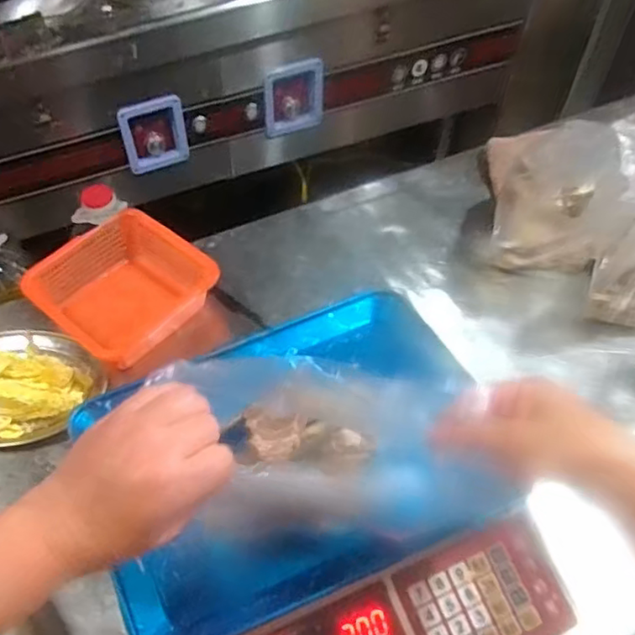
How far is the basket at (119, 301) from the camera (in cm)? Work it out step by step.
Edge pixels: (174, 231), (69, 338)
True span: about 17.4 cm
Span in pixels = sqrt((174 - 69)^2 + (338 - 231)^2) = 150 px
Focal length: about 610 px
Distance from the camera = focal length * true span / span in pixels = 610 * 17.4 / 150 = 70.8 cm
